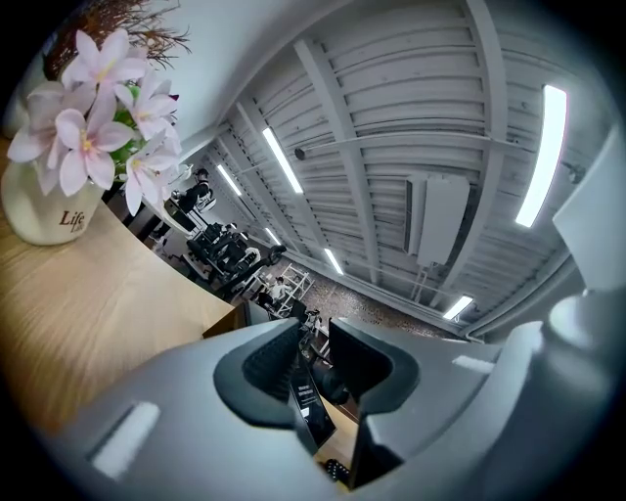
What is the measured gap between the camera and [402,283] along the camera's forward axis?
3.623 m

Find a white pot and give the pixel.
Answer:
(44, 211)

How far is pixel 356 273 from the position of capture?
493.2 cm

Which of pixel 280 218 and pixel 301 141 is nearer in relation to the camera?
pixel 301 141

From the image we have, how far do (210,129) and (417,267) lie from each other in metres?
5.993

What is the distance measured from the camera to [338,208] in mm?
3282

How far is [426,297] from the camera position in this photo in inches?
128.04

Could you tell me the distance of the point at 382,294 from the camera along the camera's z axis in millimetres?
4104

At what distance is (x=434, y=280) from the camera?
2769mm

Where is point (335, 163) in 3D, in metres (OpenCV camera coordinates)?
(0.414, -1.519, 2.395)

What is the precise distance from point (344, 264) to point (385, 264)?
1.545 meters

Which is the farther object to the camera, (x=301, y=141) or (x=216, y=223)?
(x=216, y=223)

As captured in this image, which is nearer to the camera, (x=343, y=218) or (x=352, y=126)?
(x=352, y=126)

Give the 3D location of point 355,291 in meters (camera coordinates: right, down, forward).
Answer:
(1.451, 1.401, 4.670)

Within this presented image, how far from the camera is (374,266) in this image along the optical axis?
3.610 metres

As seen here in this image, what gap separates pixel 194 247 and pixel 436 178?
361.7cm

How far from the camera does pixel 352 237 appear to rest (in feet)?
12.365

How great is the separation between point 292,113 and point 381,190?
2019mm
